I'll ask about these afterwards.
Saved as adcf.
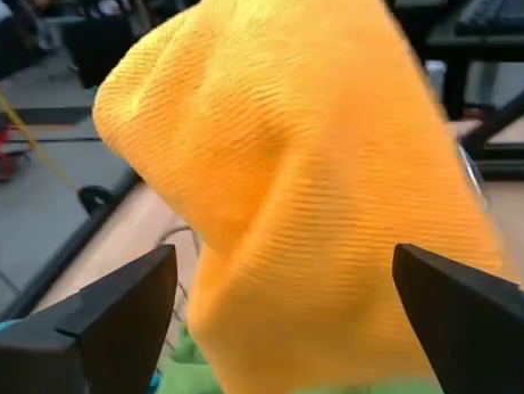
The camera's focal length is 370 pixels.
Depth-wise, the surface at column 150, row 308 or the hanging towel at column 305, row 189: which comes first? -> the surface at column 150, row 308
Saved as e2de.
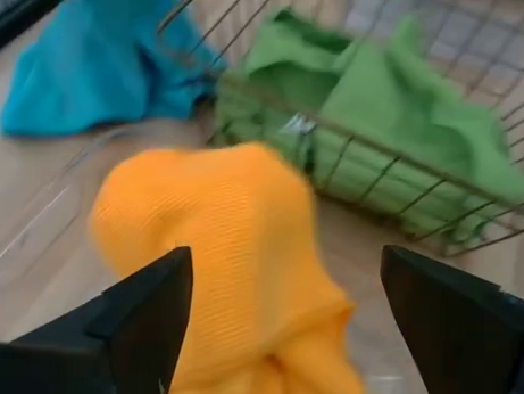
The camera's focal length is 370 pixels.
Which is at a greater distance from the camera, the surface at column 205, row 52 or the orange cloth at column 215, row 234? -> the surface at column 205, row 52
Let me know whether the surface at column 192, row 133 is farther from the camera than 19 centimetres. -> yes
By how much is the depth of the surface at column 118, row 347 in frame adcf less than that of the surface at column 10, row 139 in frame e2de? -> 25.2 centimetres
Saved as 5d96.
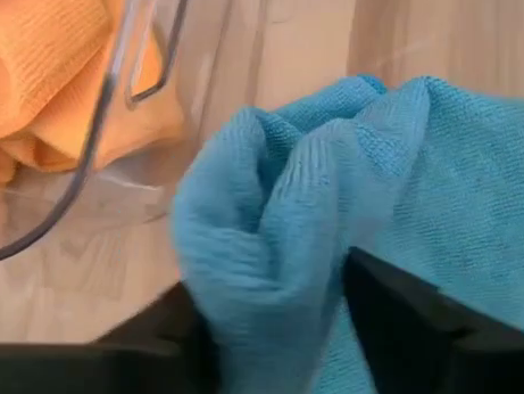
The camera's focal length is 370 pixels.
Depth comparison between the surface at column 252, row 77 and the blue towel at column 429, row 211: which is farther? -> the surface at column 252, row 77
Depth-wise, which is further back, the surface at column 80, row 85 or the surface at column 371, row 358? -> the surface at column 80, row 85
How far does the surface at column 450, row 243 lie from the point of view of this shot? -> 15.2 centimetres
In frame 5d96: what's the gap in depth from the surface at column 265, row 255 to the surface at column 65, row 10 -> 5.6 centimetres
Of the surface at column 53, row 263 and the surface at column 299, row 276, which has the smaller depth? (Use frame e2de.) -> the surface at column 299, row 276
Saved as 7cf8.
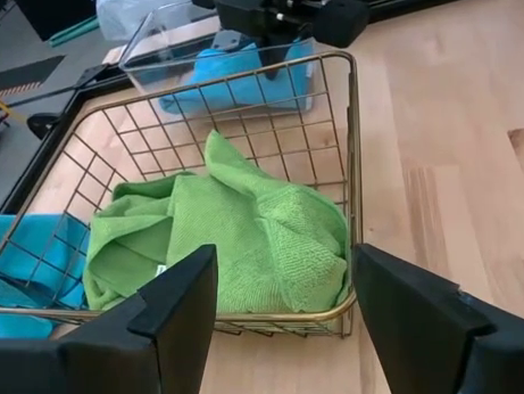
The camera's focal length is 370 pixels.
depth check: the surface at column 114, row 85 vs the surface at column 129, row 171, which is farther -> the surface at column 114, row 85
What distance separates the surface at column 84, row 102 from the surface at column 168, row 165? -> 32.2 centimetres
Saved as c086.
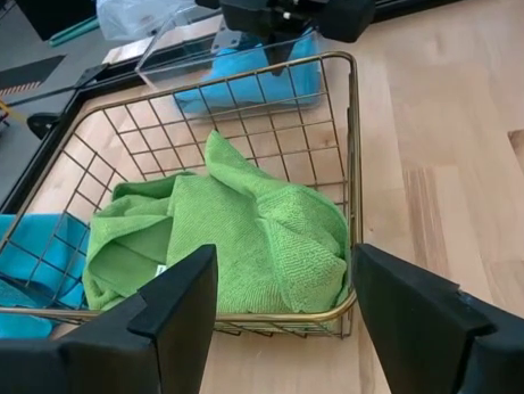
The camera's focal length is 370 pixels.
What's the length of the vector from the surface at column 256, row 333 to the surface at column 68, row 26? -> 465.4 centimetres
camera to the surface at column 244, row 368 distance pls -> 28.9 centimetres
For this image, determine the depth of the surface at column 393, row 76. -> 44.6 centimetres
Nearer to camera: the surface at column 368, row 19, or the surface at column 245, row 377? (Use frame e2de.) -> the surface at column 245, row 377
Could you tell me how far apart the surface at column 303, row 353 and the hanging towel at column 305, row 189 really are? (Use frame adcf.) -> 6.3 centimetres
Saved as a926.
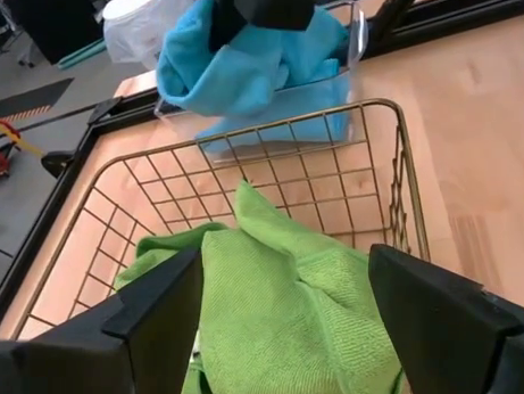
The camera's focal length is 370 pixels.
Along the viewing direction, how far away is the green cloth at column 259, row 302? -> 28.9 centimetres
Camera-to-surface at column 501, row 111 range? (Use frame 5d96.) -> 14.7 centimetres
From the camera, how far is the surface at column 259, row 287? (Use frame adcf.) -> 12.2 centimetres
